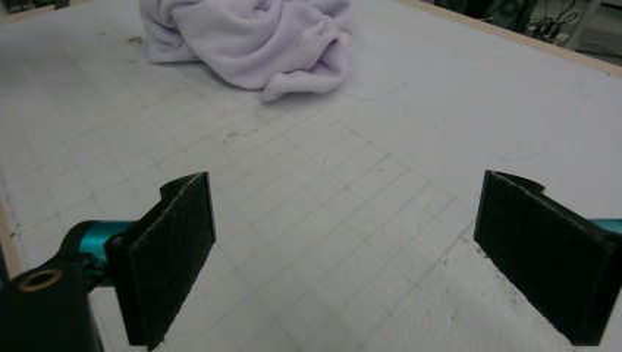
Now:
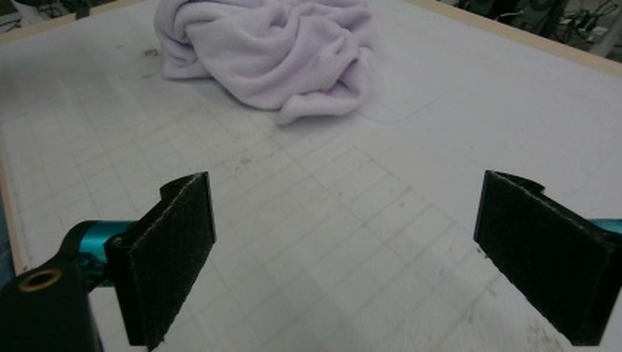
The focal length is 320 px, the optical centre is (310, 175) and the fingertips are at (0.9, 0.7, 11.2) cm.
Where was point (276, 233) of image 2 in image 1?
[263, 196]
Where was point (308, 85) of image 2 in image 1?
[292, 64]
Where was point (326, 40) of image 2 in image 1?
[308, 24]
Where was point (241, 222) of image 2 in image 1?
[229, 187]
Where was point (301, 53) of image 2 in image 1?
[284, 35]
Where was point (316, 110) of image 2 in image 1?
[299, 86]
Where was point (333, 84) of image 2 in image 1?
[315, 63]
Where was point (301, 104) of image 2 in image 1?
[285, 81]
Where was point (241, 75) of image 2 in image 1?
[227, 55]
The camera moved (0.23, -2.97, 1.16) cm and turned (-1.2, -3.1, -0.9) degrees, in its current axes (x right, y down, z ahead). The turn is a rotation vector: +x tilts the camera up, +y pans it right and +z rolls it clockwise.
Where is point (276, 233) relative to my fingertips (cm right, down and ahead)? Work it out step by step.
In image 1: (263, 196)
Lens distortion: small
With the camera's turn undone = (263, 196) rotated by (1.2, 3.1, 0.9) degrees = (280, 189)
Disparity in y = 189 - 233 = -44 px
Pixels from centre = 189 - 175 = 14 px
Depth = (focal length * move down - pixels from centre * move ahead) / disparity = (320 * (-2.97) - 14 * 1.16) / (-44) = (-950.4 - 16.24) / (-44) = -966.64 / (-44) = 22.0 cm
Right of the camera = (x - centre x) * depth / focal length = (276 - 310) * 22.0 / 320 = -2.3 cm
Down from the camera = (y - centre y) * depth / focal length = (233 - 175) * 22.0 / 320 = 4.0 cm
From the fingertips = (right, down, depth) - fingertips = (-2.3, 4.0, 22.0) - (0.9, 0.7, 11.2) = (-3.2, 3.3, 10.8) cm
Between the fingers? no
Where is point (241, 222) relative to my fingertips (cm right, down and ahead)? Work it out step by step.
In image 1: (229, 187)
Lens distortion: small
With the camera's turn undone = (229, 187) rotated by (1.2, 3.1, 0.9) degrees = (247, 179)
Disparity in y = 179 - 222 = -43 px
Pixels from centre = 179 - 175 = 4 px
Depth = (focal length * move down - pixels from centre * move ahead) / disparity = (320 * (-2.97) - 4 * 1.16) / (-43) = (-950.4 - 4.64) / (-43) = -955.04 / (-43) = 22.2 cm
Right of the camera = (x - centre x) * depth / focal length = (241 - 310) * 22.2 / 320 = -4.8 cm
Down from the camera = (y - centre y) * depth / focal length = (222 - 175) * 22.2 / 320 = 3.3 cm
From the fingertips = (right, down, depth) - fingertips = (-4.8, 3.3, 22.2) - (0.9, 0.7, 11.2) = (-5.7, 2.6, 11.0) cm
Between the fingers? no
